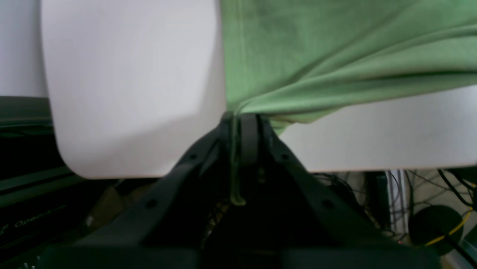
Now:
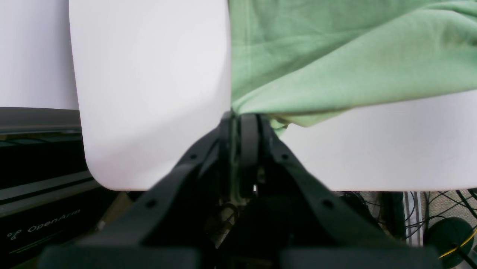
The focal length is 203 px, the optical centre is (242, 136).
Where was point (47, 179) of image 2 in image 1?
[30, 174]
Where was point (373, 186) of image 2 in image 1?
[362, 169]
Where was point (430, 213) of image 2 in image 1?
[416, 200]
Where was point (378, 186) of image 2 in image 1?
[367, 170]
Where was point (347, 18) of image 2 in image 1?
out of view
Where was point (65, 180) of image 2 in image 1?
[48, 174]
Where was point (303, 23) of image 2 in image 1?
out of view
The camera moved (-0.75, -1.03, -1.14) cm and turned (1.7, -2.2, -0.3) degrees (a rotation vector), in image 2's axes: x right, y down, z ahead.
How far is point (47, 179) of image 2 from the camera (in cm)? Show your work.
In image 1: (30, 174)
Lens distortion: too large to triangulate
Estimated depth: about 85.9 cm
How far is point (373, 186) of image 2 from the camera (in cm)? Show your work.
In image 1: (362, 169)
Lens distortion: small
Corrected for the turn = (362, 169) rotated by (-1.7, 2.2, 0.3) degrees = (373, 177)
Parallax in y = 177 - 186 = -9 px, too small to triangulate
Estimated depth: about 18.7 cm
